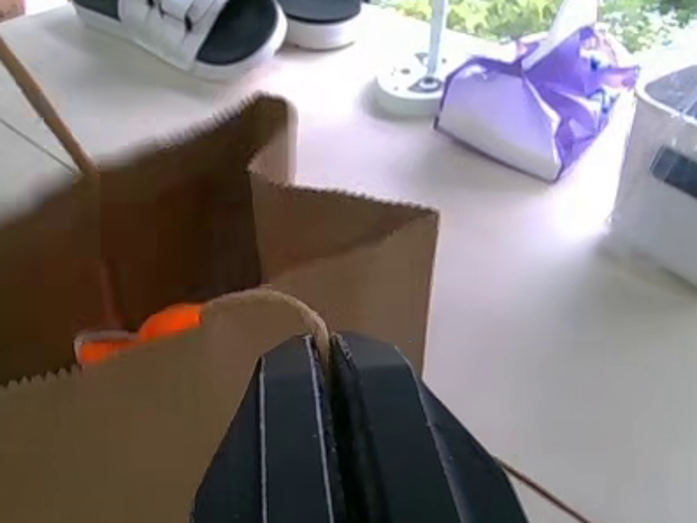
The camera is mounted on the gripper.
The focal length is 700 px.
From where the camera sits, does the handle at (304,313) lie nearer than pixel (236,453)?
no

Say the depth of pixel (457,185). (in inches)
Roughly 18.7 in from the viewpoint.

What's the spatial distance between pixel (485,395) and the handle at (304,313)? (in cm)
The distance is about 23.2 cm.

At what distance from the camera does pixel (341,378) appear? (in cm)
Pixel (341,378) sits about 8.2 cm away.

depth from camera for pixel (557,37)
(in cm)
Depth: 47.6 cm.

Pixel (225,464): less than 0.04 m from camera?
no

